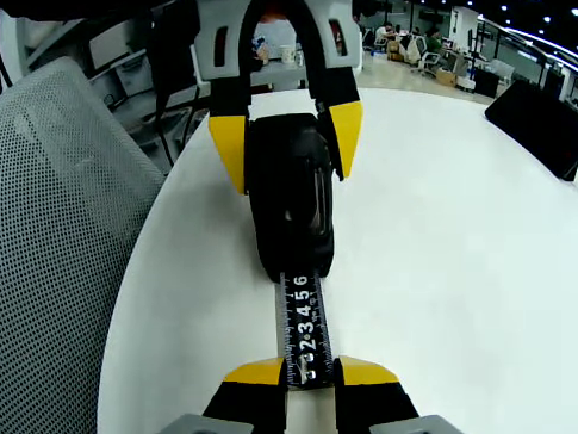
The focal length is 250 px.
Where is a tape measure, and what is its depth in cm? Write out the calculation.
Location: (306, 334)
Edges: (284, 332), (327, 327)
Apparent span = sqrt((327 - 284)^2 + (332 - 327)^2) = 43 px
Physical span: about 2.2 cm
Distance from the camera = focal length * physical span / apparent span = 250 * 2.2 / 43 = 12.8 cm
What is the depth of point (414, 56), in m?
3.362
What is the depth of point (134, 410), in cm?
9.9
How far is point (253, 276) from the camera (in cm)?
16.3
